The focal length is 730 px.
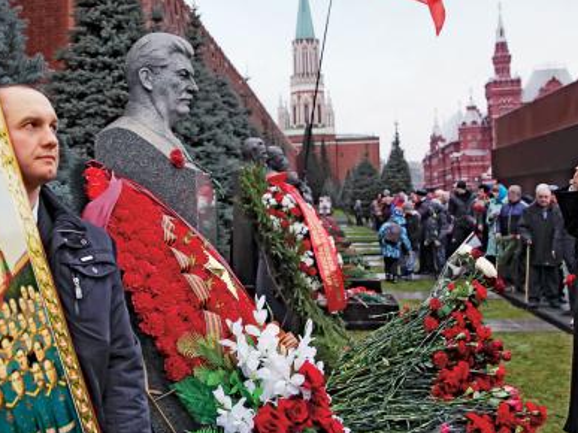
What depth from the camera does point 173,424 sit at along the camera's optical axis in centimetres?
321

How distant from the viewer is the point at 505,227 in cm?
1512

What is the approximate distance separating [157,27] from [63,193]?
712 centimetres

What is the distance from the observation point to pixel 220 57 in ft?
111

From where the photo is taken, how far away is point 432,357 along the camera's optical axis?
4.62 m

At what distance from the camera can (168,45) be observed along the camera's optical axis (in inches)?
151

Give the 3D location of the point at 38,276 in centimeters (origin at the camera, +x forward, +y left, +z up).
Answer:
(161, 57, -14)

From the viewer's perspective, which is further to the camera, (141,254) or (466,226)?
(466,226)

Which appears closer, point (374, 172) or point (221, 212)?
point (221, 212)

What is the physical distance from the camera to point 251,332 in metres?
3.12

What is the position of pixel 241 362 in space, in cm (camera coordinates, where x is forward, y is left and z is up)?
(306, 20, -61)

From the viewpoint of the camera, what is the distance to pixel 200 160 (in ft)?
50.5

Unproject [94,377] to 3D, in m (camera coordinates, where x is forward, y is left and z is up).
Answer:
(1.86, 0.50, -0.42)

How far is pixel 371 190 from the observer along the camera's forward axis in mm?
60399

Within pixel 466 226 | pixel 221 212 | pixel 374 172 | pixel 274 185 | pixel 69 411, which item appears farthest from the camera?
pixel 374 172

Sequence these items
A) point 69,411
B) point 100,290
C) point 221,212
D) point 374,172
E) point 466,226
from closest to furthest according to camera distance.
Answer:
point 69,411 → point 100,290 → point 221,212 → point 466,226 → point 374,172

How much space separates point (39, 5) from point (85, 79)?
5167 millimetres

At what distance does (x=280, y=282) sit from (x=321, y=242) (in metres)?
1.16

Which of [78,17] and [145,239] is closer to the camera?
[145,239]

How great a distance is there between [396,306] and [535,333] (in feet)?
6.43

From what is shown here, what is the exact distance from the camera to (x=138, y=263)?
3.34 metres

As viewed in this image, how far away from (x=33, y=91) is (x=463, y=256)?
11.9ft

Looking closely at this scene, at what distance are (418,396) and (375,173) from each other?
61522 mm
